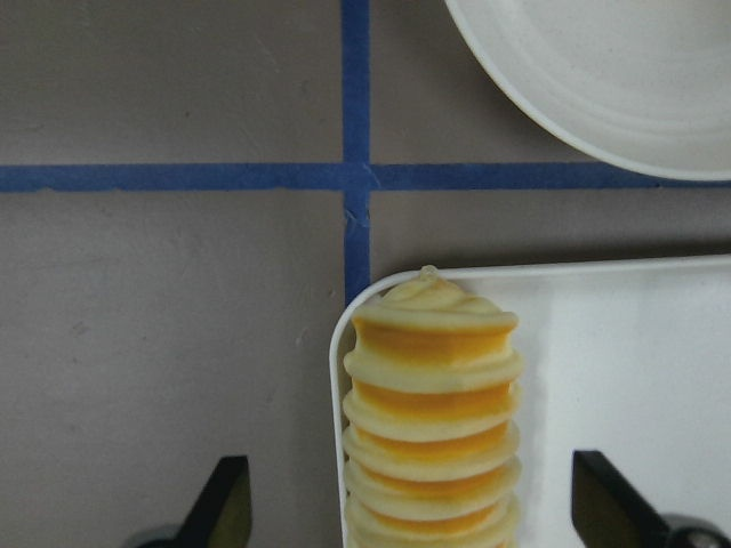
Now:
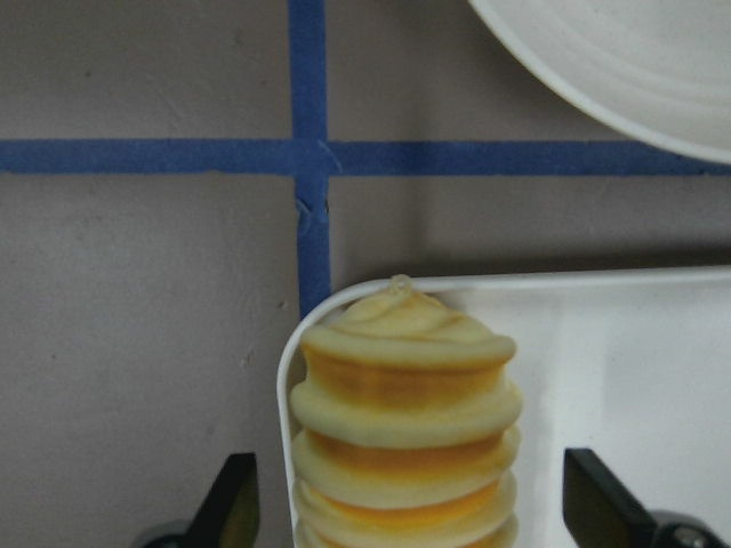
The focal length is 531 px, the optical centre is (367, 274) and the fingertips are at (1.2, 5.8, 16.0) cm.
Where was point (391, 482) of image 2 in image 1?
[426, 420]
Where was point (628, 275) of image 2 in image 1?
[603, 265]
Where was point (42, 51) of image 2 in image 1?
[153, 97]
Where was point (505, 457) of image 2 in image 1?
[511, 404]
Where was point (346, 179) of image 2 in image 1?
[384, 193]
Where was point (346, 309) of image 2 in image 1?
[385, 294]
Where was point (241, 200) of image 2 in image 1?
[301, 210]
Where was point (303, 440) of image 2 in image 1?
[354, 394]
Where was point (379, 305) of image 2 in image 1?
[413, 288]
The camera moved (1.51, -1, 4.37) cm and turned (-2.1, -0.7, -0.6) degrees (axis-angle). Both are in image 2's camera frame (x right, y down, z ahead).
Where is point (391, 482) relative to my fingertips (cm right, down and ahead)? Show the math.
Match in image 1: (426, 420)
Lens distortion: small
Without the rotation = (426, 420) rotated by (2.1, 0.7, 0.6) degrees = (431, 400)
Shift in y = 400 - 482 = -82 px
Pixels from centre = 400 - 274 = 126 px
Depth = (focal length · move down - pixels from centre · move ahead) / shift = (531 · (-1) - 126 · 4.37) / (-82) = (-531 - 550.62) / (-82) = -1081.62 / (-82) = 13.2 cm
Right of the camera = (x - centre x) · depth / focal length = (391 - 367) · 13.2 / 531 = 0.6 cm
Down from the camera = (y - centre y) · depth / focal length = (482 - 274) · 13.2 / 531 = 5.2 cm
From the fingertips = (right, down, depth) - fingertips = (0.6, 5.2, 13.2) - (1.2, 5.8, 16.0) = (-0.6, -0.6, -2.8) cm
Between the fingers? maybe
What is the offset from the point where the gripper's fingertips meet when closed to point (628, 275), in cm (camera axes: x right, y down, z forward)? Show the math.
Match in image 1: (603, 265)
Lens distortion: small
Without the rotation = (603, 265) rotated by (2.1, 0.7, 0.6) degrees = (611, 248)
Shift in y = 248 - 275 = -27 px
Pixels from centre = 248 - 274 = -26 px
Depth = (focal length · move down - pixels from centre · move ahead) / shift = (531 · (-1) - (-26) · 4.37) / (-27) = (-531 - (-113.62)) / (-27) = -417.38 / (-27) = 15.5 cm
Right of the camera = (x - centre x) · depth / focal length = (628 - 367) · 15.5 / 531 = 7.6 cm
Down from the camera = (y - centre y) · depth / focal length = (275 - 274) · 15.5 / 531 = 0.0 cm
From the fingertips = (right, down, depth) - fingertips = (7.6, 0.0, 15.5) - (1.2, 5.8, 16.0) = (6.4, -5.8, -0.5) cm
Between the fingers? no
